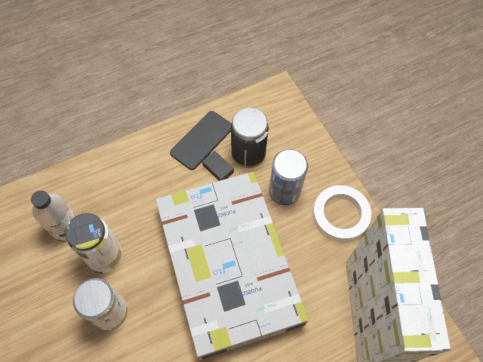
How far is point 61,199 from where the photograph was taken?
0.89 m

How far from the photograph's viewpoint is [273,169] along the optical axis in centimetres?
90.9

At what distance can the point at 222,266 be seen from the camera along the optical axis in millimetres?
896

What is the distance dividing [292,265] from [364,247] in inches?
7.16

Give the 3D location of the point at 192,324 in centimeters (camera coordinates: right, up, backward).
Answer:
(-8.5, -24.7, -85.2)

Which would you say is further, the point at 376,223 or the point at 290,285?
the point at 290,285

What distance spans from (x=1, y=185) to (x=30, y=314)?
107.2cm

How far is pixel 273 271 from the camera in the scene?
89.3cm

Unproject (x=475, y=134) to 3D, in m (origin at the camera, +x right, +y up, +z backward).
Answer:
(0.913, 0.182, -1.940)

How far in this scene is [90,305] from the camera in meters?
0.80

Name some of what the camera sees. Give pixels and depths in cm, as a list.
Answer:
- jar [249, 137]: 93.0 cm
- can [287, 176]: 89.9 cm

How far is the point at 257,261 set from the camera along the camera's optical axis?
901mm

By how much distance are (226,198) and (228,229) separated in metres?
0.06

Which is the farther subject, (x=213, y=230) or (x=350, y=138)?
(x=350, y=138)

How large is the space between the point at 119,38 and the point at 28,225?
135.4 cm

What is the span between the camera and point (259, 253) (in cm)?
90.7

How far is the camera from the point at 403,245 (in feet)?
2.26

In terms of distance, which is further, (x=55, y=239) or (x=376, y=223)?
(x=55, y=239)
